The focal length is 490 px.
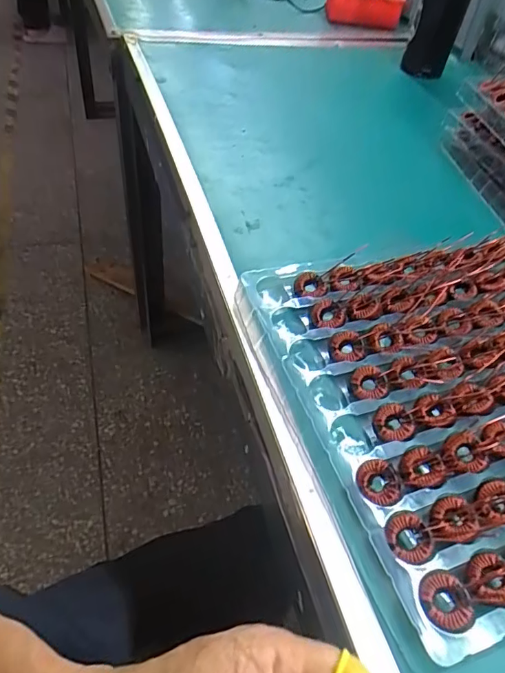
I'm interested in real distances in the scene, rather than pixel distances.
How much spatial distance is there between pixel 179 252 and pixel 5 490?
2.072 feet

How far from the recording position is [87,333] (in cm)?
128.5

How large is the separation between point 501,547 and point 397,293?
20.0 cm

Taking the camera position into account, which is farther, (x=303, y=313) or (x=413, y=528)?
(x=303, y=313)

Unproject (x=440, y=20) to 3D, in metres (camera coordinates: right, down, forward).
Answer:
(0.306, -0.515, 0.772)

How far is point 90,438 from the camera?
3.573ft

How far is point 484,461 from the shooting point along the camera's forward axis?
1.033ft

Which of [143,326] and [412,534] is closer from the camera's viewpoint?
[412,534]

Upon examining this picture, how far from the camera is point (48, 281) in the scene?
1.39 m

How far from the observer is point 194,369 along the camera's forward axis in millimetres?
1227

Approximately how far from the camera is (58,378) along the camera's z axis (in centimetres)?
118.3

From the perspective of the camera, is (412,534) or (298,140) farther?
(298,140)

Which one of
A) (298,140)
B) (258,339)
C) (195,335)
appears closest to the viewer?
(258,339)

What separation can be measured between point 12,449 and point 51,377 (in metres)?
0.19

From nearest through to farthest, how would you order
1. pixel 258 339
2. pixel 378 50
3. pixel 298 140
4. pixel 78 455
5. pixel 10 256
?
pixel 258 339
pixel 298 140
pixel 378 50
pixel 78 455
pixel 10 256

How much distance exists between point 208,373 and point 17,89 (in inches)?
70.72

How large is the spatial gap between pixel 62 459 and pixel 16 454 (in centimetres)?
9.6

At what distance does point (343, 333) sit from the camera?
0.37m

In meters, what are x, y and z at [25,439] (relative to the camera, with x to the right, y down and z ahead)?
(-0.491, 0.223, 1.071)

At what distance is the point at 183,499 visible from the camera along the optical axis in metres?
1.03

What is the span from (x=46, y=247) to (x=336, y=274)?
1263mm

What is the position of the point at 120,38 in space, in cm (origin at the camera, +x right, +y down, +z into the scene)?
(-21.4, -48.6, 78.0)

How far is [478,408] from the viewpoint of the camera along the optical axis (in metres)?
0.34
